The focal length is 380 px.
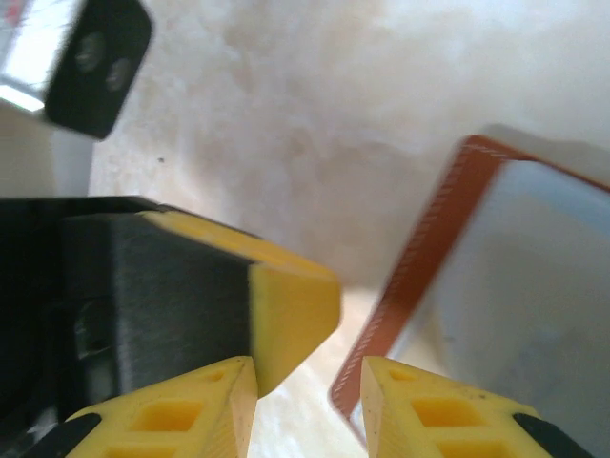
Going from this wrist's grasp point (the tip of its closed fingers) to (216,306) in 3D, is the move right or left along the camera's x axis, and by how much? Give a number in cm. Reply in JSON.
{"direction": "left", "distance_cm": 2.2}

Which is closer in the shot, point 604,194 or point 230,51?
point 604,194

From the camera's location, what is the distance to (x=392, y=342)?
12.4 cm

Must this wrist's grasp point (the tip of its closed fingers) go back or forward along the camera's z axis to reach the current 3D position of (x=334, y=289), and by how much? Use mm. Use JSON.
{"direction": "forward", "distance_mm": 21}

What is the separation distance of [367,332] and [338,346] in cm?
1.6

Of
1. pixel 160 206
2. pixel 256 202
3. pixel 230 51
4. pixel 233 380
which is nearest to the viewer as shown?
pixel 233 380

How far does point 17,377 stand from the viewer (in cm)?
8.3

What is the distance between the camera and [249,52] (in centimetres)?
19.4

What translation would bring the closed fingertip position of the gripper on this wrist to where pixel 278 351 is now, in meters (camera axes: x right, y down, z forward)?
(-0.007, -0.005, 0.004)

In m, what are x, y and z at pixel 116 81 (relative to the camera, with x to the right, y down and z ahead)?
(-0.056, -0.045, 0.111)

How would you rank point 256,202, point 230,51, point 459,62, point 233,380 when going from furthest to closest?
point 230,51
point 256,202
point 459,62
point 233,380

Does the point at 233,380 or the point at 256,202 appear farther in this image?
the point at 256,202

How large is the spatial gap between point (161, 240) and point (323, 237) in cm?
7.4

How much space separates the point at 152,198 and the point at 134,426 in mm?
252

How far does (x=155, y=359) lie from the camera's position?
9.1 centimetres

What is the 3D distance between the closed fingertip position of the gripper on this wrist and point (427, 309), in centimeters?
4.5

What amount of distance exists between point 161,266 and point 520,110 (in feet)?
0.325

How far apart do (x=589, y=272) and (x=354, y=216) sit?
0.073 meters

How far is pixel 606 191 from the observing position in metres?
0.083

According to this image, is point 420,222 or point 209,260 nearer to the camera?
point 209,260

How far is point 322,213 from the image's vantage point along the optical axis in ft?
0.495

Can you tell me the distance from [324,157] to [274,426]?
0.123 m

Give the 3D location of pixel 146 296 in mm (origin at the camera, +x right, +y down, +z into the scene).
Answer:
(-38, 15, 89)

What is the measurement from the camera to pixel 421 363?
0.382 feet

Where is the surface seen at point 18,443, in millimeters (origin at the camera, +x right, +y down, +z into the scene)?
(-66, 49, 86)

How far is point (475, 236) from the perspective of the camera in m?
0.105

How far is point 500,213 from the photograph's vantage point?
0.100m
